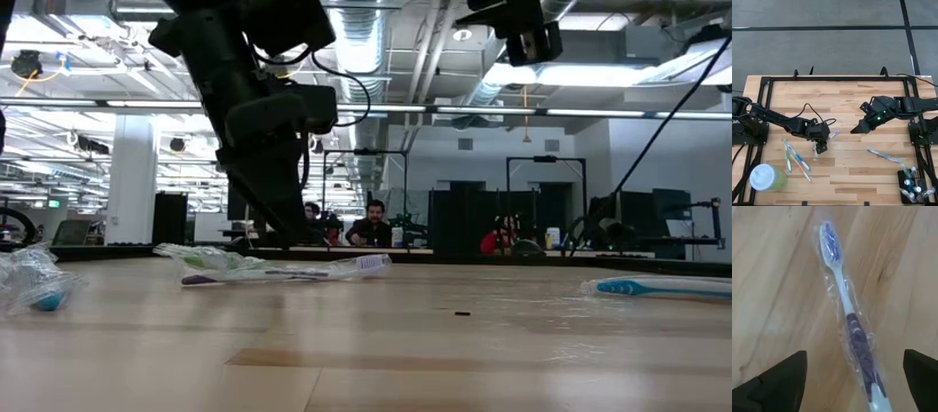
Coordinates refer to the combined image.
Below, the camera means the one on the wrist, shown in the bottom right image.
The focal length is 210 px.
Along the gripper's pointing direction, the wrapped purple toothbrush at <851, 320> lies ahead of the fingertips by 0.044 m.
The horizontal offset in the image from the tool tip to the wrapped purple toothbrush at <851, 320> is 0.002 m to the left.
